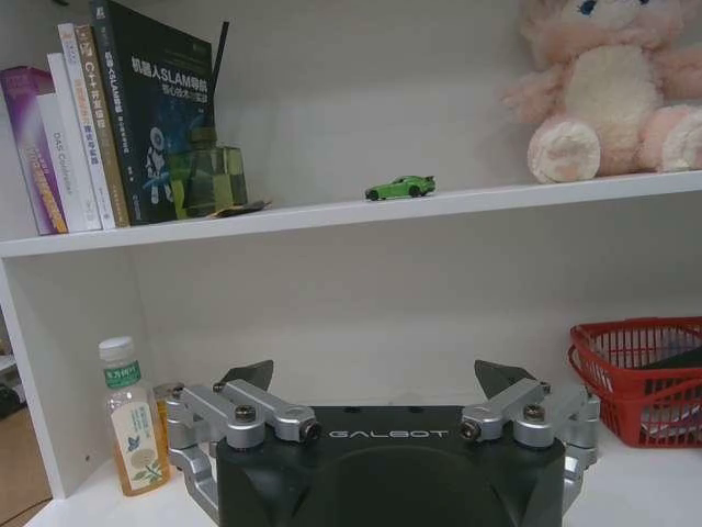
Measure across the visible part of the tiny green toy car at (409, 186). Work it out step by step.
Real span ≈ 8.1 cm
Edge pixels: (366, 190), (436, 184)
Apparent span = √((436 − 366)² + (190 − 184)²) = 70 px
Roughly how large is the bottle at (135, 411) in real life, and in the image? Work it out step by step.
Real span ≈ 20.8 cm
Edge pixels: (123, 336), (148, 491)
Apparent span = √((148 − 123)² + (491 − 336)²) = 157 px
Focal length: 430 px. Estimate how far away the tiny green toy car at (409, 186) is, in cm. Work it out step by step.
Distance from the camera = focal length × real span ÷ apparent span = 430 × 8.1 ÷ 70 = 49.8 cm
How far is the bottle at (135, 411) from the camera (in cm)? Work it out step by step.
Distance from the camera = focal length × real span ÷ apparent span = 430 × 20.8 ÷ 157 = 57.0 cm
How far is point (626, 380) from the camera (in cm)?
51.9
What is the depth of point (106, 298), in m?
0.680
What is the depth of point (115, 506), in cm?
54.5
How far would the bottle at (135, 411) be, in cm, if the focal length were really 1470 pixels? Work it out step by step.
Distance from the camera = focal length × real span ÷ apparent span = 1470 × 20.8 ÷ 157 = 194.8 cm
